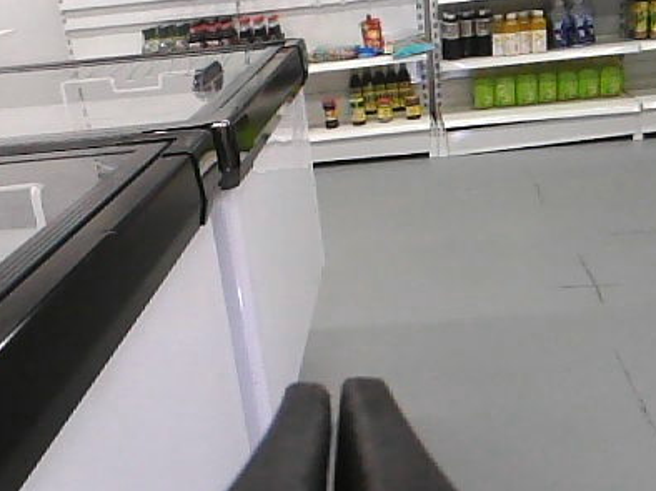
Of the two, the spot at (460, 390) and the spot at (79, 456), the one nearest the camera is the spot at (79, 456).
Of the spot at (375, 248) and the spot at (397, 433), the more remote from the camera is the spot at (375, 248).
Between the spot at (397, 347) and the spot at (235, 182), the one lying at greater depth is the spot at (397, 347).
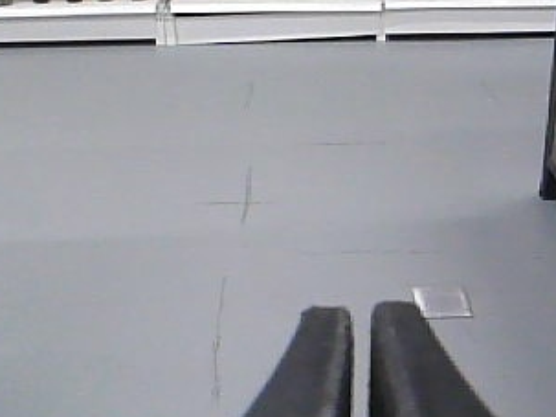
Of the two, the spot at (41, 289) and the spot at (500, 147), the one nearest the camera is the spot at (41, 289).
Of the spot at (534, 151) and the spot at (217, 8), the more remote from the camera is the spot at (217, 8).
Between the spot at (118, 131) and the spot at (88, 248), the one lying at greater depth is the spot at (118, 131).
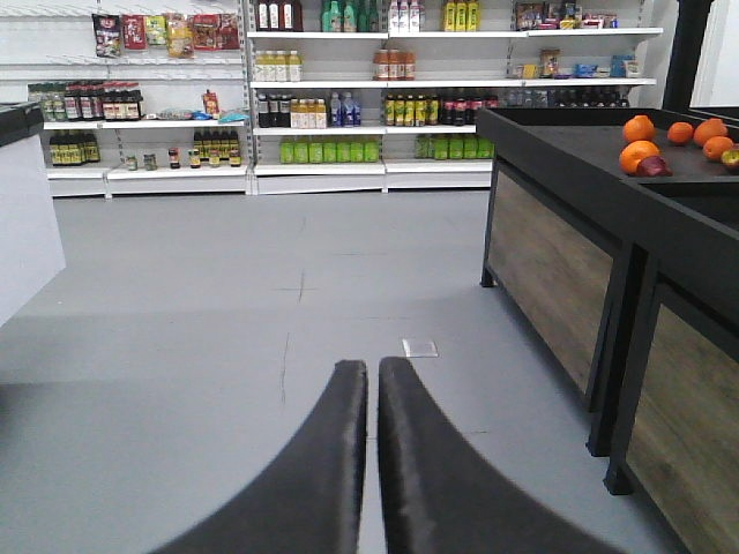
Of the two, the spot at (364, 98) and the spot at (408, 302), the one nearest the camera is the spot at (408, 302).
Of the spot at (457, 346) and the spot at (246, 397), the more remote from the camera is the spot at (457, 346).
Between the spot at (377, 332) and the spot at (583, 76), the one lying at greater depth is the spot at (583, 76).
